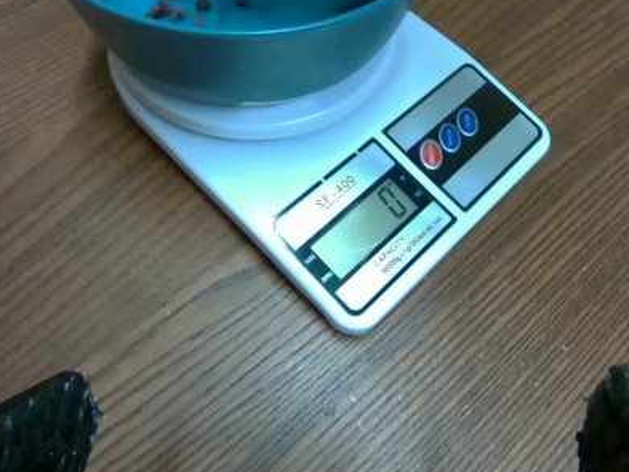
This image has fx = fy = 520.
(1) How far back from the lens is point [176, 221]? Reply in plain English.
Solution: From where the picture was taken, point [176, 221] is about 0.249 m away.
(2) If I'm looking through this camera, how far away is point [288, 354]? Reply in plain English.
Solution: Looking through the camera, point [288, 354] is about 0.224 m away.
(3) How far is point [613, 316] located from point [168, 240]? Reply in plain English.
Solution: The direct distance between point [613, 316] and point [168, 240] works out to 0.210 m.
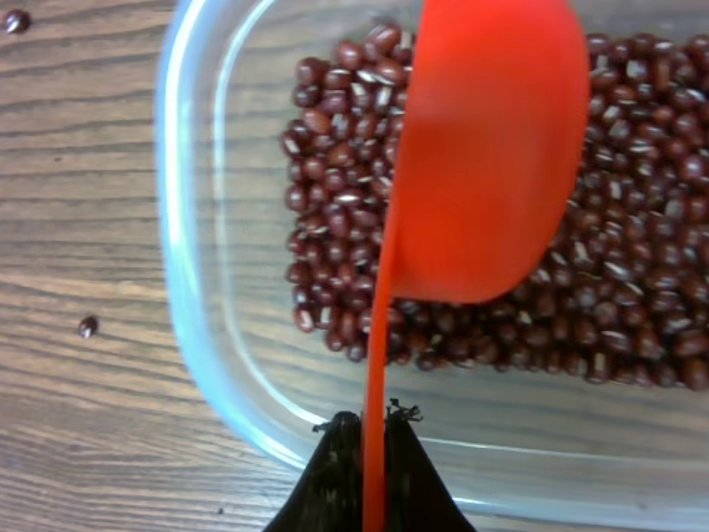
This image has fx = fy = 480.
(4) How far back from the lens is point [200, 231]? Reply in plain English.
Solution: From where the picture was taken, point [200, 231] is about 0.177 m away.
(5) If I'm looking through this camera, how far away is point [201, 186]? Reply in plain English.
Solution: Looking through the camera, point [201, 186] is about 0.174 m away.
(6) How far is point [266, 203] located from point [693, 355]? Reply in plain English.
Solution: The direct distance between point [266, 203] and point [693, 355] works out to 0.135 m.
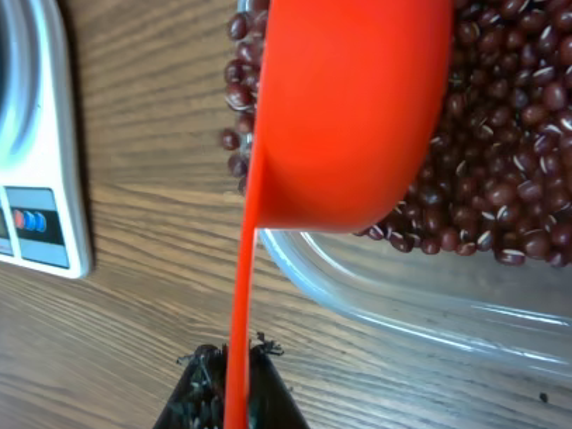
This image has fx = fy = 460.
(7) How far back from the lens is point [343, 331]? Reply in plain English.
Solution: From where the picture was taken, point [343, 331] is about 0.205 m away.
(8) If I'm looking through this camera, how far away is point [182, 402]? Reply in plain English.
Solution: Looking through the camera, point [182, 402] is about 0.068 m away.
(9) How far is point [460, 244] located from point [519, 307]? Reply in plain English.
Solution: The direct distance between point [460, 244] and point [519, 307] works out to 0.044 m.
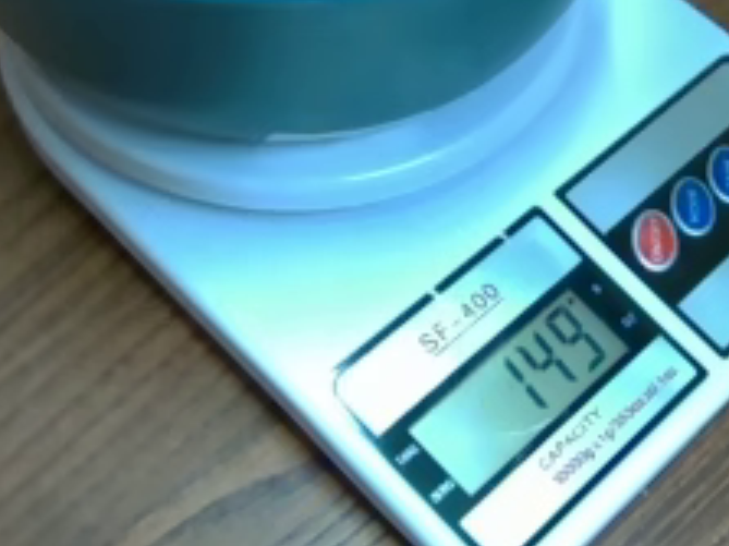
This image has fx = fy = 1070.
(10) How far back from the lens is point [119, 80]? Reply in plain English.
Solution: From where the picture was taken, point [119, 80] is about 0.208 m away.
(11) If I'm looking through this camera, how far away is point [73, 348]? Reply in plain English.
Solution: Looking through the camera, point [73, 348] is about 0.256 m away.
(12) How far is point [286, 1] located from point [73, 348]? Reply in plain English.
Solution: The direct distance between point [286, 1] and point [73, 348] works out to 0.117 m.
